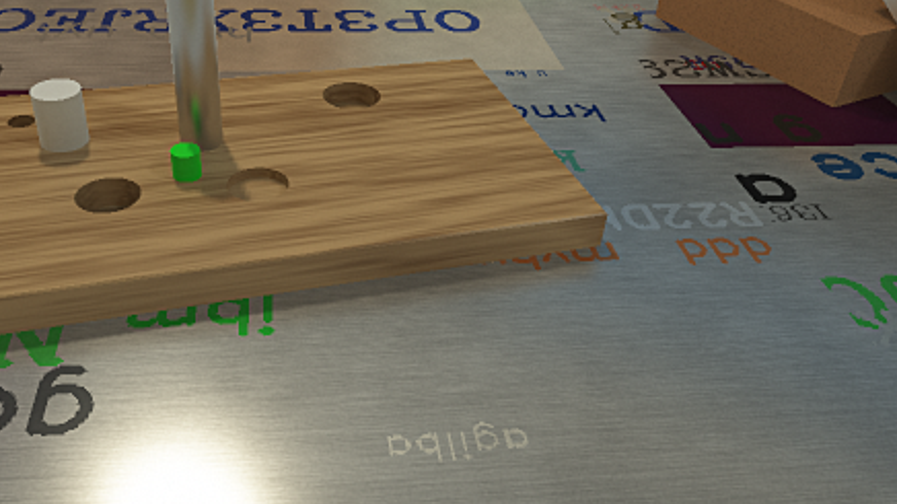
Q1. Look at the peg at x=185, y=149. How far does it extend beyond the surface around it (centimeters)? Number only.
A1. 0.8

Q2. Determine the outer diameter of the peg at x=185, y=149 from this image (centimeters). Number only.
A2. 0.8

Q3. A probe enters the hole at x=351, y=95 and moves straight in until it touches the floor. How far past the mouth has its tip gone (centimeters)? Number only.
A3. 0.8

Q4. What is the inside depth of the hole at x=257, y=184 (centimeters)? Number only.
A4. 0.3

